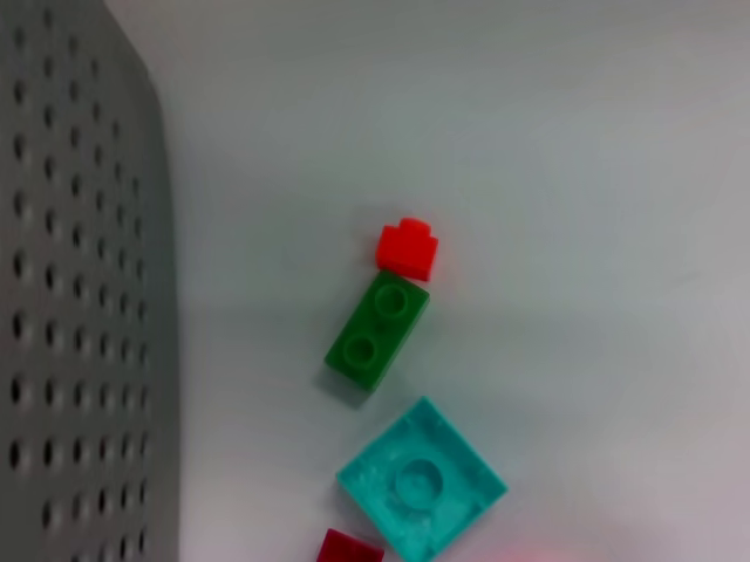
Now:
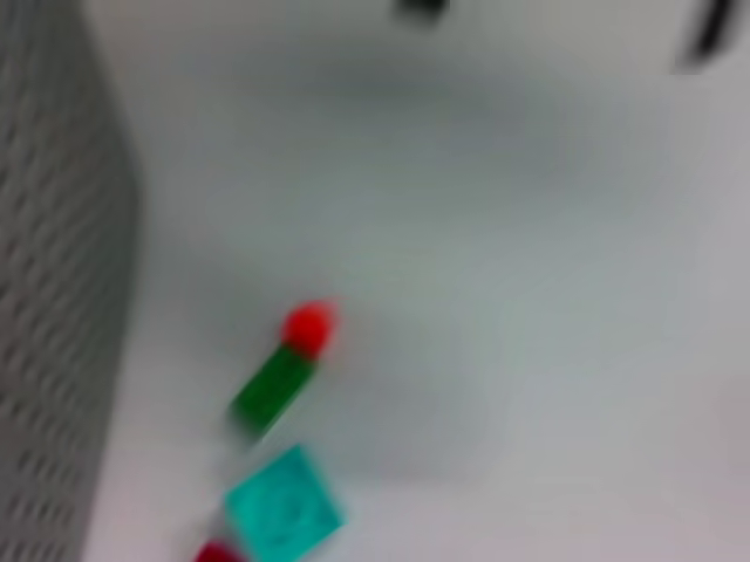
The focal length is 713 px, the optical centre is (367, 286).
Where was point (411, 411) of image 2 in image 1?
[561, 333]
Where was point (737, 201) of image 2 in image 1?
out of view
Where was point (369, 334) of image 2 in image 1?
[489, 241]
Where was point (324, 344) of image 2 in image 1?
[432, 265]
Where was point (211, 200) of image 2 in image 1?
[256, 100]
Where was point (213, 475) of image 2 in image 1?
[323, 448]
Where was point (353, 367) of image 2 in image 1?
[474, 287]
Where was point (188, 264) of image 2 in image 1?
[242, 188]
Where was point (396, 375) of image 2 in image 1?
[533, 289]
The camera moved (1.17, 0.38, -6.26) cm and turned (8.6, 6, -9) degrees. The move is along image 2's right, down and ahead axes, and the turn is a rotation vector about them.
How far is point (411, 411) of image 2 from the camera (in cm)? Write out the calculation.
Match in image 1: (561, 333)
Lens distortion: small
Without the rotation = (561, 333) rotated by (-8.6, -6, 9) degrees = (469, 464)
Parallax in x = 469 − 411 = 58 px
Pixels from centre = 469 − 367 = 102 px
Depth = (focal length × move right − pixels from centre × move ahead) / parallax = (713 × 1.17 − 102 × (-6.26)) / 58 = (834.21 − (-638.52)) / 58 = 1472.73 / 58 = 25.4 cm
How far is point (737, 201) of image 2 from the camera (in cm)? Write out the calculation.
Match in image 1: out of view, so can't triangulate
Depth by eye ≈ 29.5 cm
